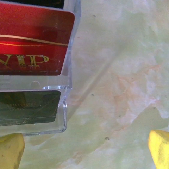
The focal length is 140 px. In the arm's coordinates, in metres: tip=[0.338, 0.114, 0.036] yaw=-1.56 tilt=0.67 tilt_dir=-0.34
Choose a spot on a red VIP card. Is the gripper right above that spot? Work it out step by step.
Red VIP card: at (19, 45)
Going straight down, the gripper lands at: (77, 132)
Gap right in the image ≈ -0.039 m
Gap up in the image ≈ 0.046 m
Image right, in the arm's axes = (cos(yaw), sin(yaw)) = (cos(-1.56), sin(-1.56)) = (0.011, -1.000)
Image up, in the arm's axes = (-sin(yaw), cos(yaw)) = (1.000, 0.011)
Move = gap right × image right + gap up × image up = -0.039 × (0.011, -1.000) + 0.046 × (1.000, 0.011) = (0.046, 0.040) m
Target = tip + move = (0.338, 0.114) + (0.046, 0.040) = (0.384, 0.154) m
Length of the move = √(0.046² + 0.040²) = 0.061 m
Lined up (within 0.02 m)? 0.061 ≥ 0.02, so no
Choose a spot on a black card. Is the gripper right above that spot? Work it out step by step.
Black card: at (13, 105)
Going straight down, the gripper lands at: (77, 132)
Gap right in the image ≈ -0.044 m
Gap up in the image ≈ 0.021 m
Image right, in the arm's axes = (cos(yaw), sin(yaw)) = (cos(-1.56), sin(-1.56)) = (0.011, -1.000)
Image up, in the arm's axes = (-sin(yaw), cos(yaw)) = (1.000, 0.011)
Move = gap right × image right + gap up × image up = -0.044 × (0.011, -1.000) + 0.021 × (1.000, 0.011) = (0.021, 0.044) m
Target = tip + move = (0.338, 0.114) + (0.021, 0.044) = (0.359, 0.158) m
Length of the move = √(0.021² + 0.044²) = 0.049 m
Lined up (within 0.02 m)? 0.049 ≥ 0.02, so no
